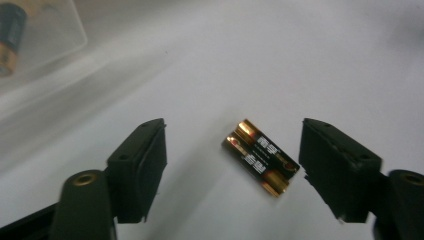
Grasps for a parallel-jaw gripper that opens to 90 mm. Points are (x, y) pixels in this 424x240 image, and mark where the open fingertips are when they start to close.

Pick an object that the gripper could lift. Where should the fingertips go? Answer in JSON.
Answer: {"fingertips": [[234, 183], [275, 138]]}

